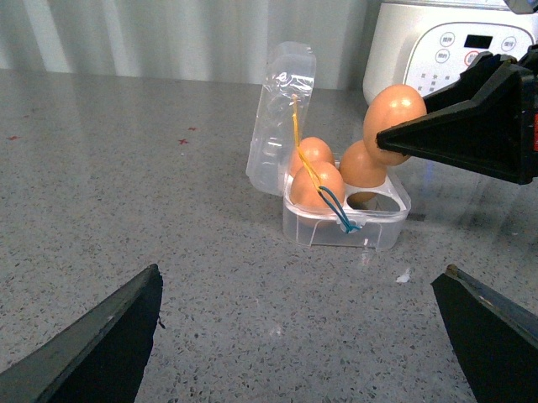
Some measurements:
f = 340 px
What is the forward (approach-axis) distance from the jaw tips to the brown egg at pixel 398,104? In metres, please. Format: JSON
Answer: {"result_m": 0.156}
How far do I need to slide sideways to line up with the brown egg at pixel 398,104? In metres, please. Format: JSON Positive means right.
Answer: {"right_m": 0.081}
How far do I shift left or right to line up with the box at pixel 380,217? In metres, please. Format: JSON Positive means right.
Answer: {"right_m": 0.074}
you need to point at the brown egg at pixel 398,104 - up or down in your camera picture? Format: JSON
Answer: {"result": "up"}
By how much should the gripper move forward to bring its tips level with the box? In metres, please. Format: JSON
Answer: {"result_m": 0.133}
